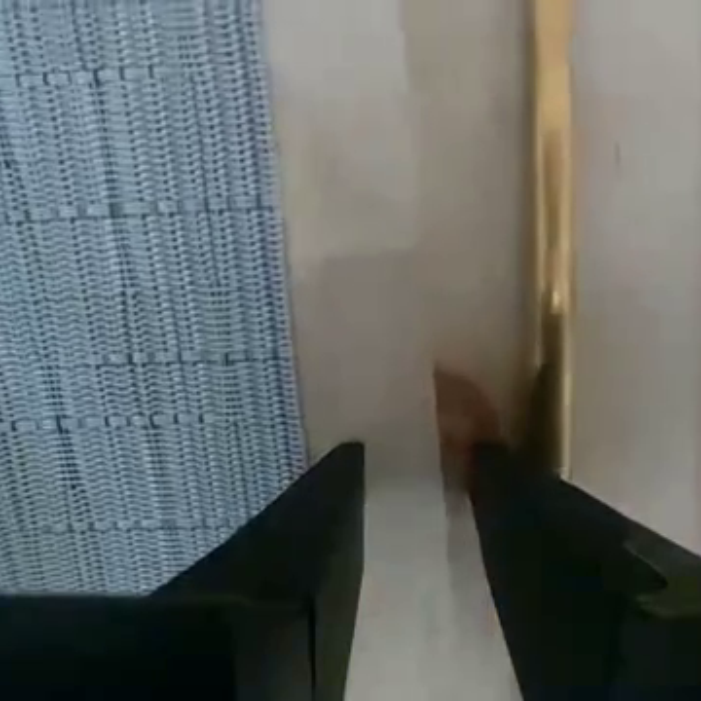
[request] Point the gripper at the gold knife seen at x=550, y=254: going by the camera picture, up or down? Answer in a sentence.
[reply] That's a move up.
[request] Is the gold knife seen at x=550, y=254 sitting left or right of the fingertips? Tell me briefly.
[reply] Right, that's it.
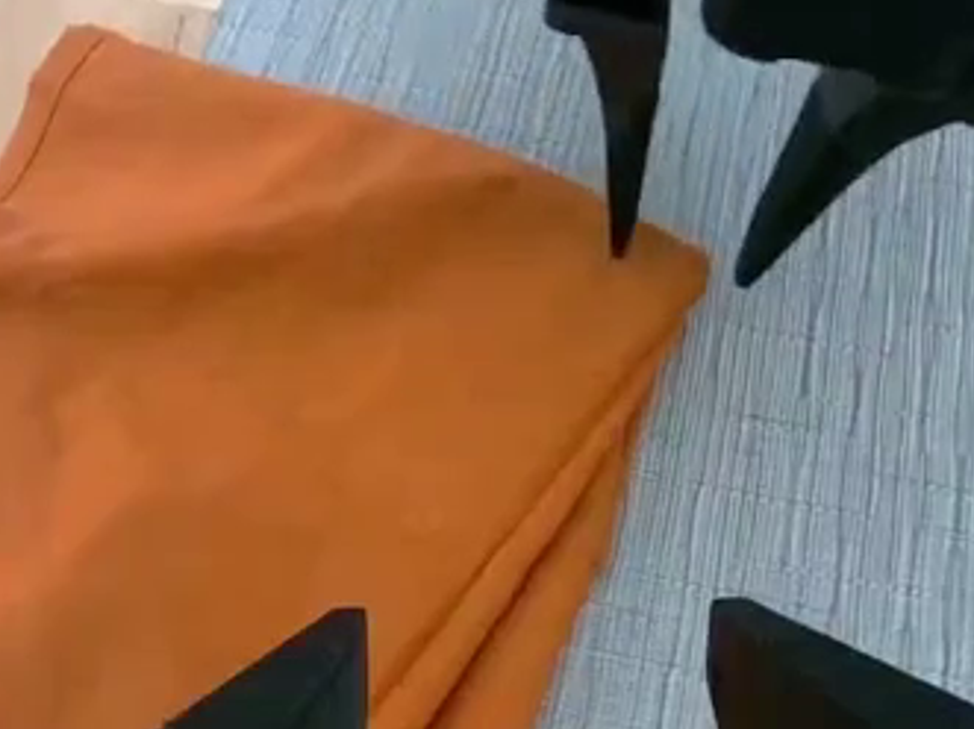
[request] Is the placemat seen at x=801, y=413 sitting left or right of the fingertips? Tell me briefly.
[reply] Right, that's it.
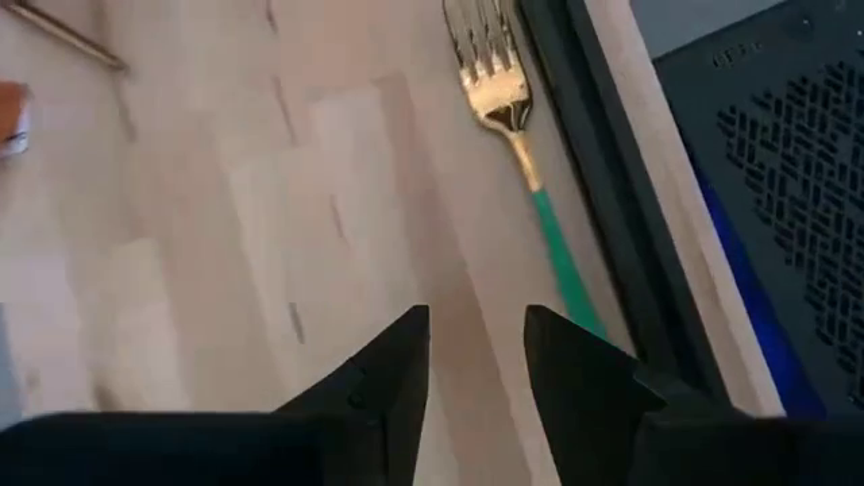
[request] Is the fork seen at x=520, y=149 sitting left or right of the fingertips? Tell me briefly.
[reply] Right, that's it.
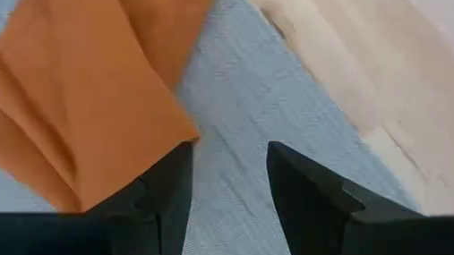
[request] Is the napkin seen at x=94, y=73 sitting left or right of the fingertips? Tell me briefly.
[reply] Left, that's it.
